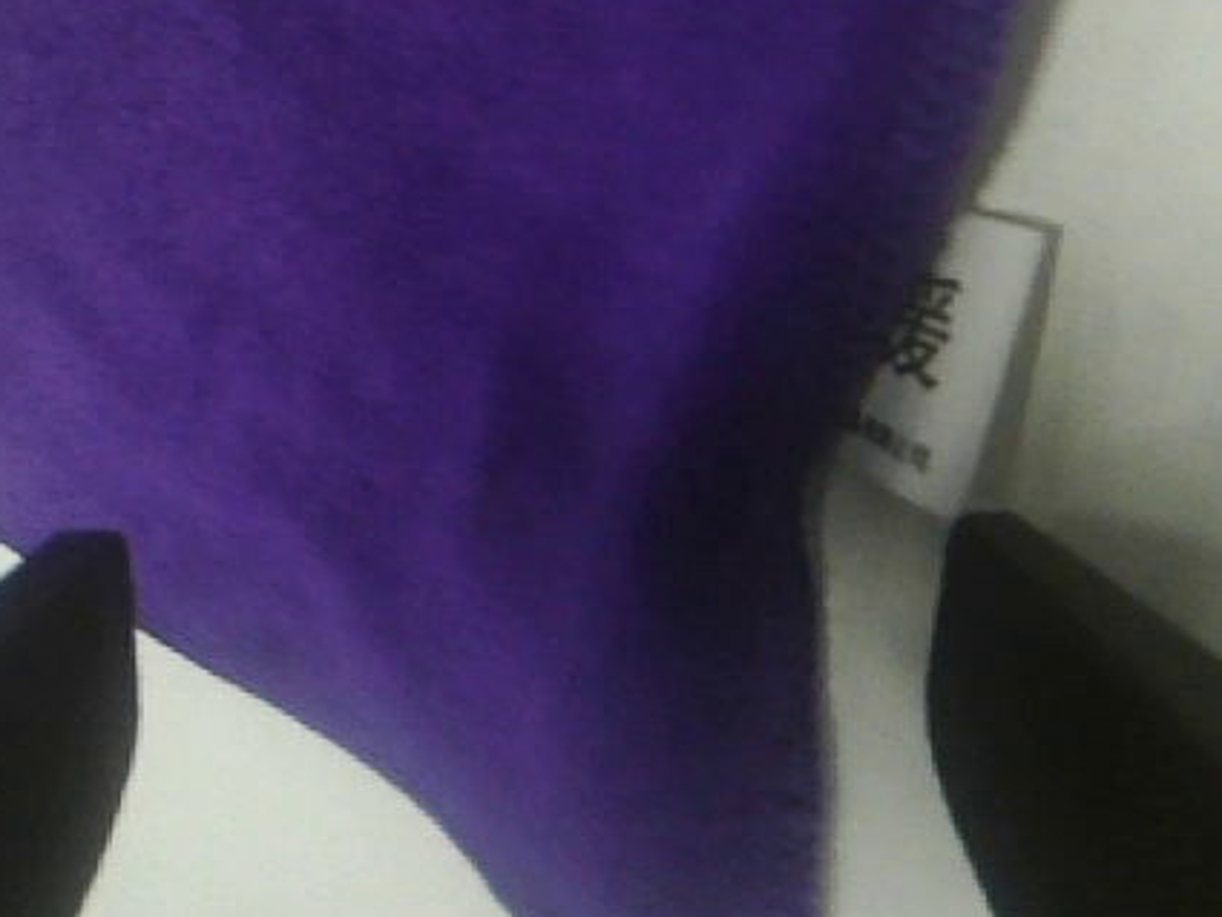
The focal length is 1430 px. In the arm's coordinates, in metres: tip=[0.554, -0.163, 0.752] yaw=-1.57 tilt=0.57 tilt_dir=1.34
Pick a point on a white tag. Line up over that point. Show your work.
White tag: at (944, 352)
Spot straight below the gripper: (593, 586)
Offset right in the picture ≈ 0.028 m
Offset up in the picture ≈ 0.026 m
Picture right, in the arm's axes = (cos(yaw), sin(yaw)) = (cos(-1.57), sin(-1.57)) = (0.001, -1.000)
Picture up, in the arm's axes = (-sin(yaw), cos(yaw)) = (1.000, 0.001)
Move = offset right * picture right + offset up * picture up = 0.028 * (0.001, -1.000) + 0.026 * (1.000, 0.001) = (0.026, -0.028) m
Target = tip + move = (0.554, -0.163) + (0.026, -0.028) = (0.580, -0.191) m
Length of the move = sqrt(0.026^2 + (-0.028)^2) = 0.038 m
Lined up to begin with (within 0.02 m)? 0.038 >= 0.02, so no
